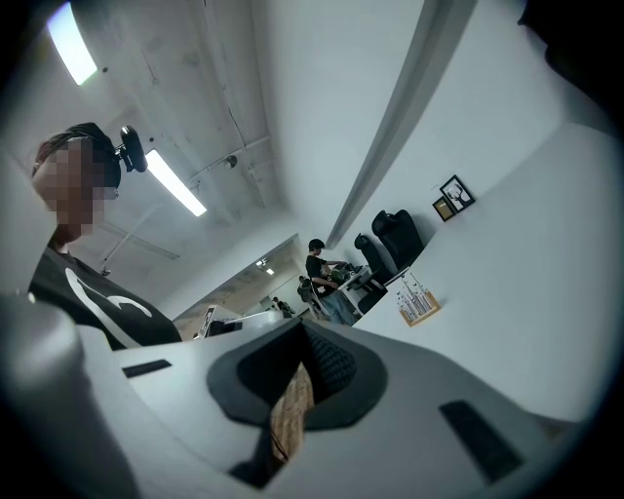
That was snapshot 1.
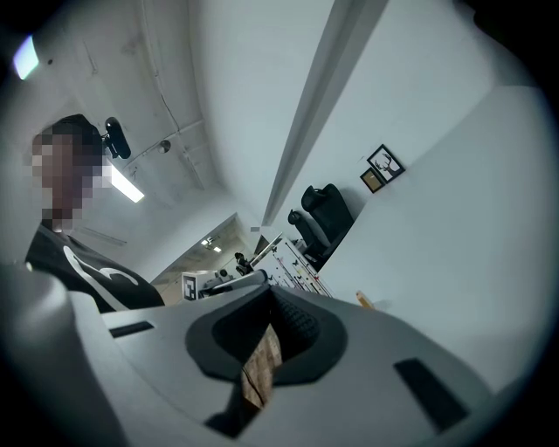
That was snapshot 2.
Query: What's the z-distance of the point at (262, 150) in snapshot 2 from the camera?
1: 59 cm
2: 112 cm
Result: 2: 112 cm
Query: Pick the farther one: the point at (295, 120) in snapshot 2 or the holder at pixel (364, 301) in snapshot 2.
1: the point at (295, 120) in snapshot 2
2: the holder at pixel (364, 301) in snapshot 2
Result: 1: the point at (295, 120) in snapshot 2
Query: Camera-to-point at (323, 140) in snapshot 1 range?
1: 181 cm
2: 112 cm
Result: 2: 112 cm
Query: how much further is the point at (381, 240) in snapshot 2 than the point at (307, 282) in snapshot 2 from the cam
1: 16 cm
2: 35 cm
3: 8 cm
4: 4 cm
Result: 1: 16 cm
